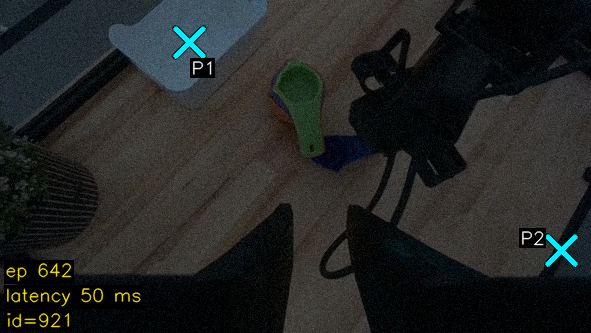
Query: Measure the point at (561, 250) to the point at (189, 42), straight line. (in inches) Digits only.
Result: 27.8
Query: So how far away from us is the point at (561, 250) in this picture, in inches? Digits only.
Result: 19.4
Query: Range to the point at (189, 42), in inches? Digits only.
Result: 19.2
